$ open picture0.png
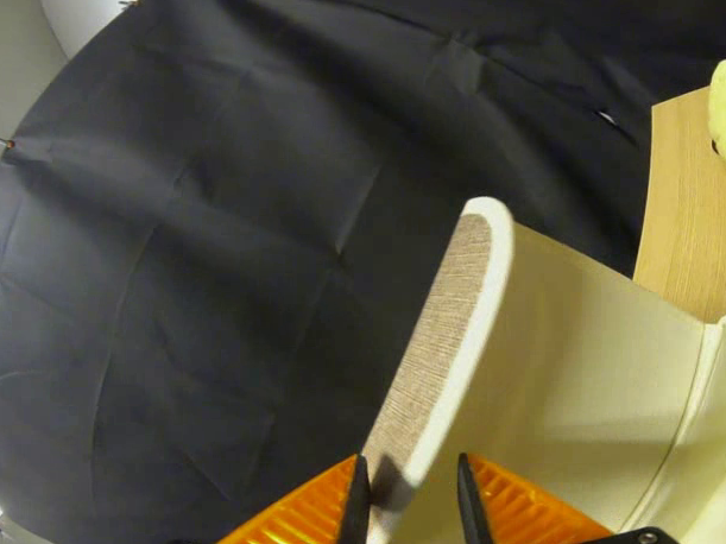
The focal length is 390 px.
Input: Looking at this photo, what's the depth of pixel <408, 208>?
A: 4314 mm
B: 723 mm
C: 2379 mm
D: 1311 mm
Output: B
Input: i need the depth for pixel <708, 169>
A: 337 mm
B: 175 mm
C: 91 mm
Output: A
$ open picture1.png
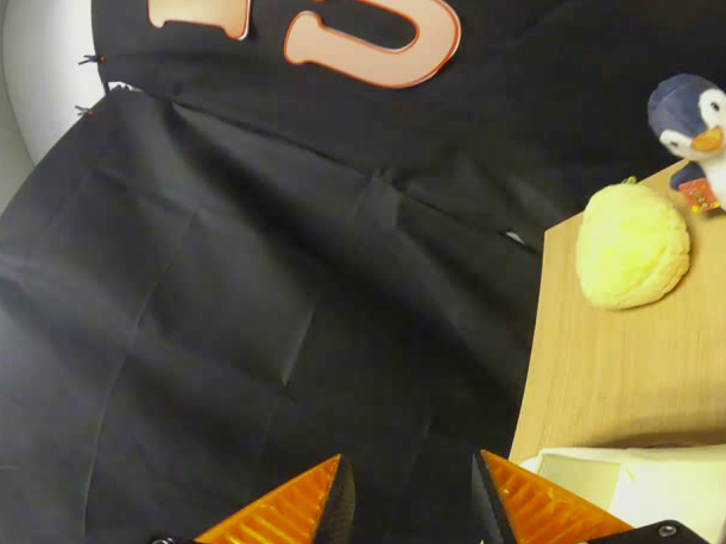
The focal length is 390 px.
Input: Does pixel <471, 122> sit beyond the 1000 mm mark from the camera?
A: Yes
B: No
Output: B
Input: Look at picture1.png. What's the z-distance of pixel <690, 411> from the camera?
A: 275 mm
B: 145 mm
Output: A
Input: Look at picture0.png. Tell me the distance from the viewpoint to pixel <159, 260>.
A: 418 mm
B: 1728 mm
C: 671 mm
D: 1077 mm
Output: C
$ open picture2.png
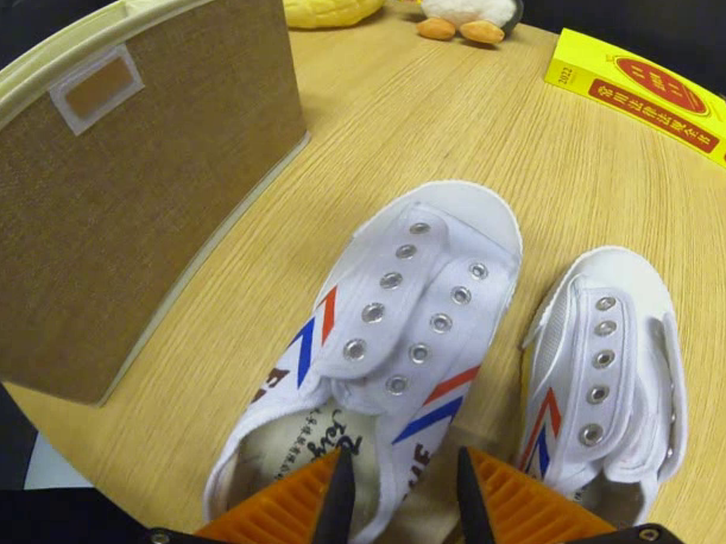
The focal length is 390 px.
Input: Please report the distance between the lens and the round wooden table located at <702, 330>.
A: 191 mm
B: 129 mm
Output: A
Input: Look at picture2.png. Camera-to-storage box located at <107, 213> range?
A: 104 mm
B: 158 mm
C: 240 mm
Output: B
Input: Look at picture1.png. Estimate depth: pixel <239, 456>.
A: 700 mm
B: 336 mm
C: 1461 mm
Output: A
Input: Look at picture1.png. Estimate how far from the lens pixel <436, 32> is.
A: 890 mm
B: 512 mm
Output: B
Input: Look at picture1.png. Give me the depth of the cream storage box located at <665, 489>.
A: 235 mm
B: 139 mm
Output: A
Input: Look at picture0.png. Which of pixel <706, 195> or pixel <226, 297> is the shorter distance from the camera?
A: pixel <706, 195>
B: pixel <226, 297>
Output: A
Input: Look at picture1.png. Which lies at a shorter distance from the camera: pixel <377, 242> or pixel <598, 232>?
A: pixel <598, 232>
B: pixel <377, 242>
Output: A
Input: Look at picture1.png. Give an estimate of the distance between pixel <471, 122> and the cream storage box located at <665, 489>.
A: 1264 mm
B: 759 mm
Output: B
